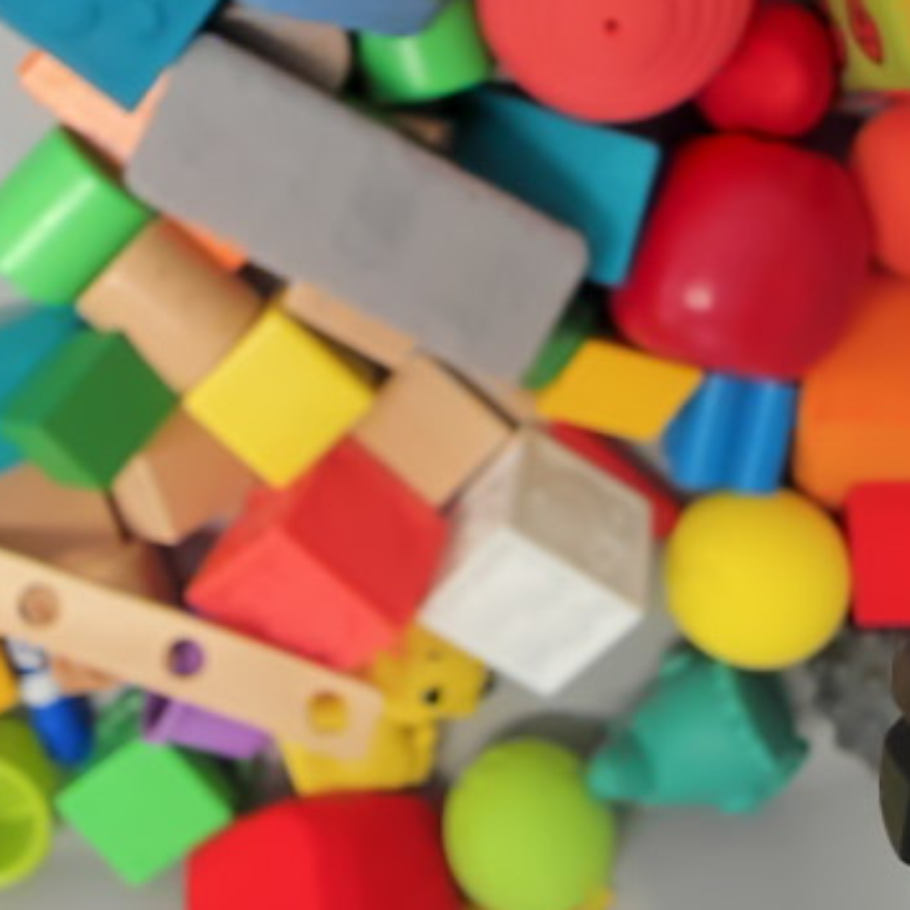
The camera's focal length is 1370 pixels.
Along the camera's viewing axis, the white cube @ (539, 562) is 41.5 cm out.
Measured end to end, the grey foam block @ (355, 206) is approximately 12.7 cm.
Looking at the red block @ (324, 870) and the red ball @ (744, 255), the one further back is the red block.
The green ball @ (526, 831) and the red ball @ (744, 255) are 21.4 cm apart.
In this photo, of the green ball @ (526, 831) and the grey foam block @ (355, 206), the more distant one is the green ball.
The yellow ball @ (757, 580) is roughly 5.9 cm across.
